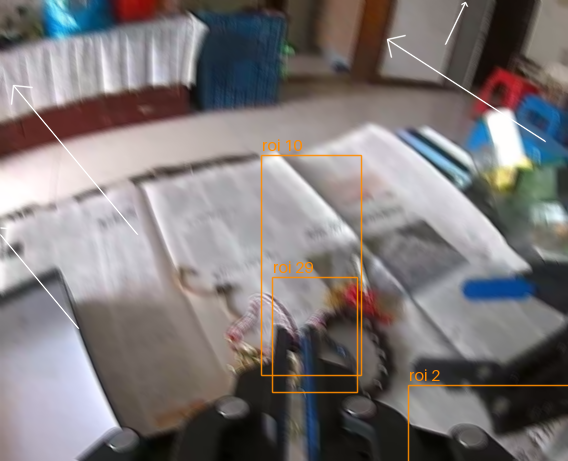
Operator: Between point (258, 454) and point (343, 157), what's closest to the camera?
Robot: point (258, 454)
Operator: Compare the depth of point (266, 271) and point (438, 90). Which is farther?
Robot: point (438, 90)
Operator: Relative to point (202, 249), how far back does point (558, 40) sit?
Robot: 220.8 cm
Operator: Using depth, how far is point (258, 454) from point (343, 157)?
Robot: 48.2 cm
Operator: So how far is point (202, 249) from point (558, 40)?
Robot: 432.7 cm
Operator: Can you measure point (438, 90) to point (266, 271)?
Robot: 319.6 cm
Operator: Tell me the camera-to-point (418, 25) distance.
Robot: 224.8 cm
